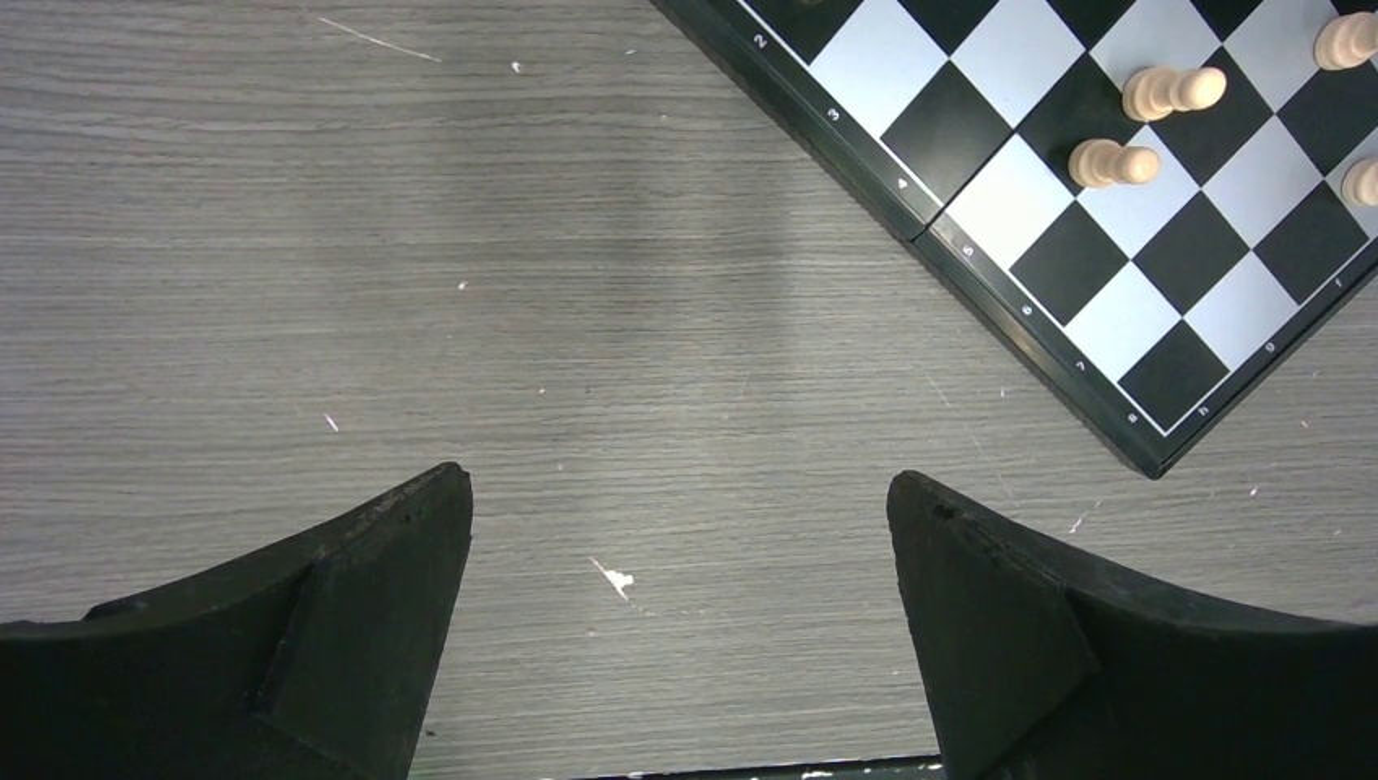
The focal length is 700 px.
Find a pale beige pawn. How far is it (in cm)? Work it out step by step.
Location: (1107, 163)
Edge pixels: (1070, 163), (1159, 163)
Apparent span = 1159 - 1070 = 89 px
Physical span ≈ 2.7 cm
Distance from the camera = focal length * physical span / apparent span = 700 * 2.7 / 89 = 21.2 cm
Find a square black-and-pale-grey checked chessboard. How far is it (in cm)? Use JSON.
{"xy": [1156, 285], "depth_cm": 24.4}
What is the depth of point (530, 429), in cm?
25.7
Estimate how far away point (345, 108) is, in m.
0.219
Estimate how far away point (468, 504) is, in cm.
14.9
